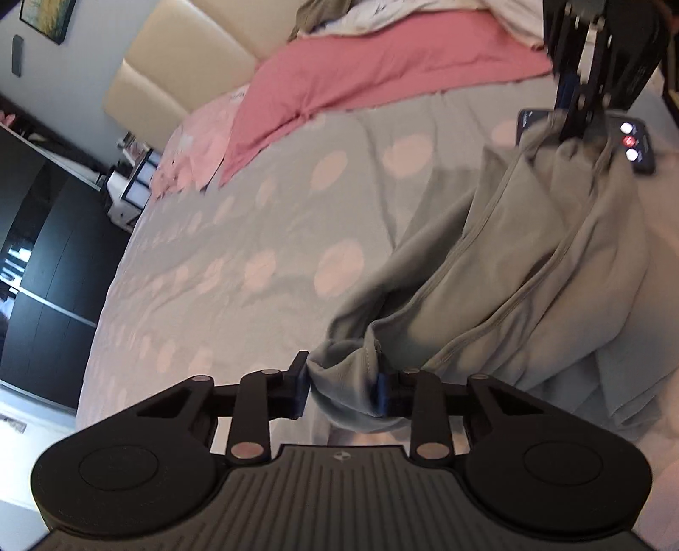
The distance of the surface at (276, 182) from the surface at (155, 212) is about 33.7 inches.
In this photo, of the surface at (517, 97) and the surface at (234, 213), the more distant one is the surface at (234, 213).
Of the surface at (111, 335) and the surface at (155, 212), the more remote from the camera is the surface at (155, 212).
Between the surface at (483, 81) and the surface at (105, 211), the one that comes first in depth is the surface at (483, 81).
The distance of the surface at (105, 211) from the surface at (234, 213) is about 77.3 inches.
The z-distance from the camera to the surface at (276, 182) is 21.2 inches.
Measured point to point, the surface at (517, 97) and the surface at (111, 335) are 50.2 inches apart.
